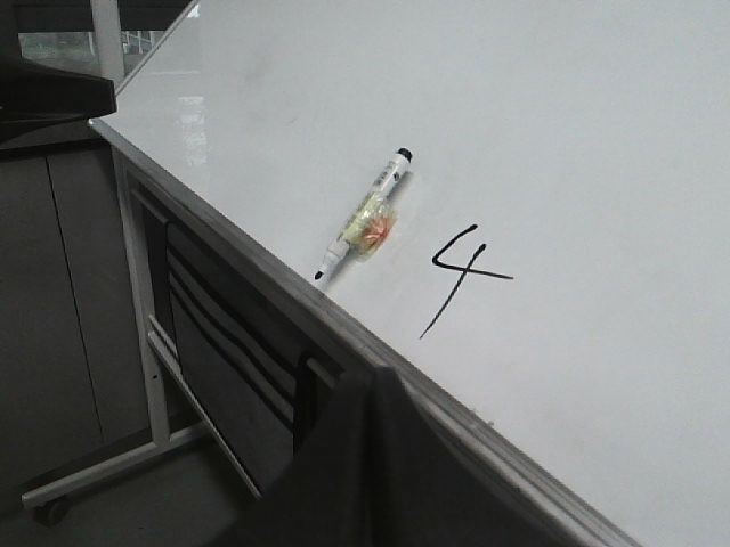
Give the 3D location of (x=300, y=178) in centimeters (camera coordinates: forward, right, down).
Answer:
(54.8, -6.8, -8.2)

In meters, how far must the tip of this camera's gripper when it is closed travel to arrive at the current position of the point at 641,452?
0.23

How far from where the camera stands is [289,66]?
65.6 cm

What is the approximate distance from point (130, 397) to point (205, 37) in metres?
0.80

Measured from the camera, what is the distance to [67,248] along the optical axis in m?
1.01

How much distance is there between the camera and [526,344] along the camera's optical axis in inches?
13.74

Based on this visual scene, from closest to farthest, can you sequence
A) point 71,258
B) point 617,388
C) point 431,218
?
point 617,388 < point 431,218 < point 71,258

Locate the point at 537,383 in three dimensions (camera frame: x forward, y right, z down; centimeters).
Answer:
(33.4, 10.0, 7.3)

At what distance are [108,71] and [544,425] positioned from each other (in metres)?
0.88

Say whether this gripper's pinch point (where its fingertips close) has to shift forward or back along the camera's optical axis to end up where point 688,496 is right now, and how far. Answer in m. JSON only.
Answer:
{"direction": "forward", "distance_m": 0.155}

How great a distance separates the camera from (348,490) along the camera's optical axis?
2.83 inches

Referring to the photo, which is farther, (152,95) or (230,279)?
(152,95)

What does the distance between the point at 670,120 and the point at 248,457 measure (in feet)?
2.25

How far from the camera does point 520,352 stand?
0.35 m

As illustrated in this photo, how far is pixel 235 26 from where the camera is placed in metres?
0.77

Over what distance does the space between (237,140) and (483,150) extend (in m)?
0.32

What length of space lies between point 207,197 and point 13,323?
0.62 meters

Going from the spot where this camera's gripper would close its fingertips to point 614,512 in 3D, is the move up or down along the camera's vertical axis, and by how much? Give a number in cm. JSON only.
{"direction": "down", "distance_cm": 9.4}

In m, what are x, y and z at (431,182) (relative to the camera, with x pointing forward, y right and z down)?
(0.455, 0.051, -0.064)

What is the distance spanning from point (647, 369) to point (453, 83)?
29.6 centimetres

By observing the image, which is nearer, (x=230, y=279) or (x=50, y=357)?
(x=230, y=279)

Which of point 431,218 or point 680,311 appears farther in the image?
point 431,218

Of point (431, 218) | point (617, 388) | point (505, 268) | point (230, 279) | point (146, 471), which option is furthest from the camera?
point (146, 471)

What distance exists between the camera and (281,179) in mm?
565

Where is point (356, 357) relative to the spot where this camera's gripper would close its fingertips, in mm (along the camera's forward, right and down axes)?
(293, -10, 38)

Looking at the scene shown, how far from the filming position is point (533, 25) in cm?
47.6

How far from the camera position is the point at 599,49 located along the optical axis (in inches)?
16.81
